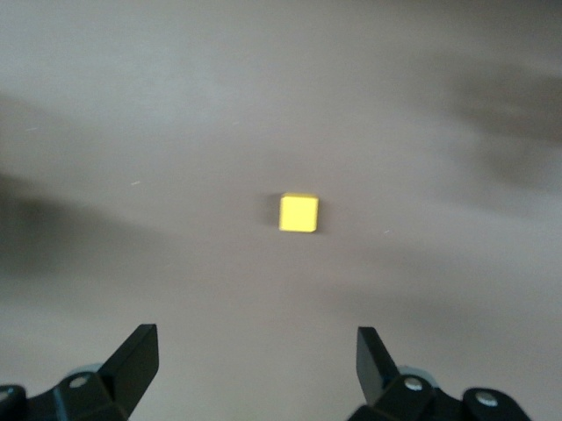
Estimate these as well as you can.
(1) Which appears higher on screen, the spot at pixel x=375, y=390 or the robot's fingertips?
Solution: the robot's fingertips
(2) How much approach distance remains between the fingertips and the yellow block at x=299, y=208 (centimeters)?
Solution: 35.0cm
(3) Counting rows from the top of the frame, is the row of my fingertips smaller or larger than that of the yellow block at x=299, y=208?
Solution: larger
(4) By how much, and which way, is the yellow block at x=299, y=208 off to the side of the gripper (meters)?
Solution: 0.039m to the right
